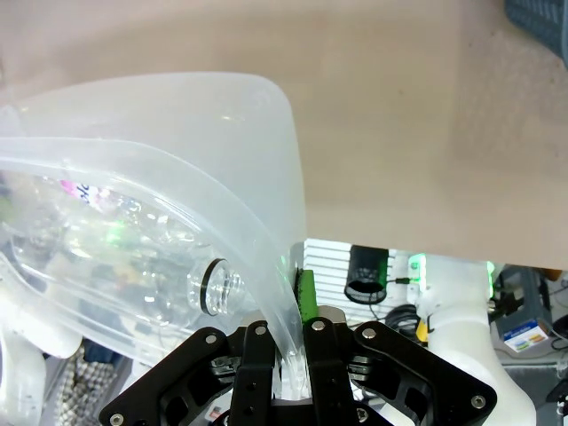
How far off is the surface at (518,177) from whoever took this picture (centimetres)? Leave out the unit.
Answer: 29.4
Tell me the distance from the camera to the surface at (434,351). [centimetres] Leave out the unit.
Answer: 44.2
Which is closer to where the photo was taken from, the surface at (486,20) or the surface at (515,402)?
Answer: surface at (486,20)
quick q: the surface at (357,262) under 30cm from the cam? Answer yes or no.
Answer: No
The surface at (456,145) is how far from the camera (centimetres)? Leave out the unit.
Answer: 29.6
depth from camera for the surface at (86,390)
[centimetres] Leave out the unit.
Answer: 159.5
